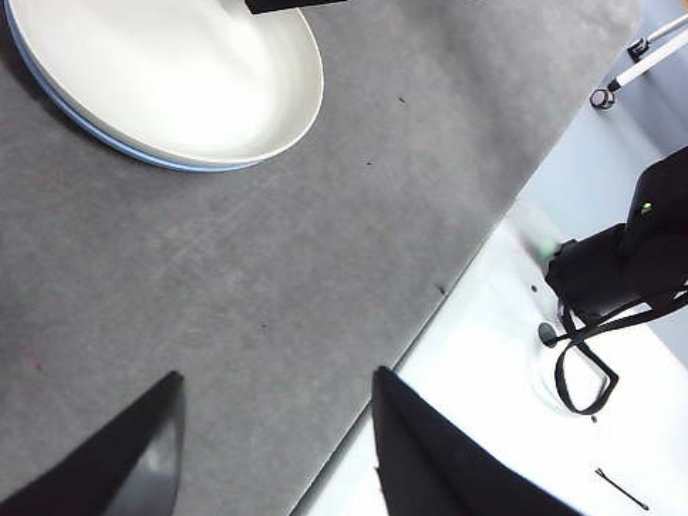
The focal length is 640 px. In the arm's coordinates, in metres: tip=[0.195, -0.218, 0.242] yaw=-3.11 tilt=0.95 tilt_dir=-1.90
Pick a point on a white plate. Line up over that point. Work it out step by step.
White plate: pixel (135, 30)
Spot straight below the gripper: (73, 513)
Error right in the image ≈ -0.007 m, after correcting for the viewing angle (in raw pixels, the point is right of the landing spot)
Error up in the image ≈ 0.281 m
Image right, in the arm's axes = (cos(yaw), sin(yaw)) = (cos(-3.11), sin(-3.11)) = (-1.000, -0.032)
Image up, in the arm's axes = (-sin(yaw), cos(yaw)) = (0.032, -1.000)
Move = error right × image right + error up × image up = -0.007 × (-1.000, -0.032) + 0.281 × (0.032, -1.000) = (0.016, -0.281) m
New position = tip + move = (0.195, -0.218) + (0.016, -0.281) = (0.211, -0.499) m
Distance to move = √(0.016² + (-0.281)²) = 0.281 m
Lined up before the move (within 0.02 m)? 0.281 ≥ 0.02, so no
